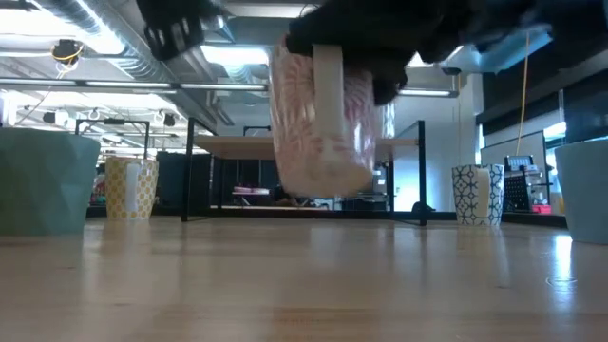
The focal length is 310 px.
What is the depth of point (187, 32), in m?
0.335
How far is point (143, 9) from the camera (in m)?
0.263
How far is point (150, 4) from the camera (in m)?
0.255
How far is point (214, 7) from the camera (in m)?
0.241
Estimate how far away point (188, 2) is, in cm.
24.5
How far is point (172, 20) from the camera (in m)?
0.285
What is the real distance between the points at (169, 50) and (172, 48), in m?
0.004
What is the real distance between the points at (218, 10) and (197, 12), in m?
0.020
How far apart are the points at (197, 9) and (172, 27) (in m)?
0.079
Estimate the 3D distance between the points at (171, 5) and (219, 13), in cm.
4.2
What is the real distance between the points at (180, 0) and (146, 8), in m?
0.035
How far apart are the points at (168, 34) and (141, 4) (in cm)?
6.0
